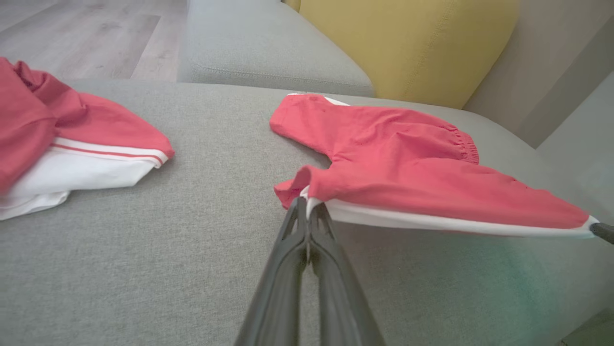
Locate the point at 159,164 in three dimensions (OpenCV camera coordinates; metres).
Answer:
(-0.142, -0.019, 0.223)

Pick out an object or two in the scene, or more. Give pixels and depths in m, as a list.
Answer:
- yellow back cushion (407, 43): 0.667 m

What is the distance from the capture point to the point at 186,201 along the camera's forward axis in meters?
0.22

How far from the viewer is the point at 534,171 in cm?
45.2

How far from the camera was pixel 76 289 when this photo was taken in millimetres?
157

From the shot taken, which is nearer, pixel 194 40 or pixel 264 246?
pixel 264 246

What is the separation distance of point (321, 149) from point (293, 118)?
0.218ft

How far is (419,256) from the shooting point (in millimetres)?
246

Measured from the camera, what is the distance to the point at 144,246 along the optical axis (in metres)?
0.19

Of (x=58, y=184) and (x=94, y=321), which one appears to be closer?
(x=94, y=321)

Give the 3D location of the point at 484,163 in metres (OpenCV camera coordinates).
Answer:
(0.315, -0.036, 0.410)

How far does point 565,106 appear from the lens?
0.69 m

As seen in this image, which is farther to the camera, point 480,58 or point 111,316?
point 480,58

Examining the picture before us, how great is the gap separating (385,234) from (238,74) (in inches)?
20.42

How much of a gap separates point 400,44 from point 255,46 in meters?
0.43

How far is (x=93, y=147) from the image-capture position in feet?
0.73

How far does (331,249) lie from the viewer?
2.99 inches

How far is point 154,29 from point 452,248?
2138mm
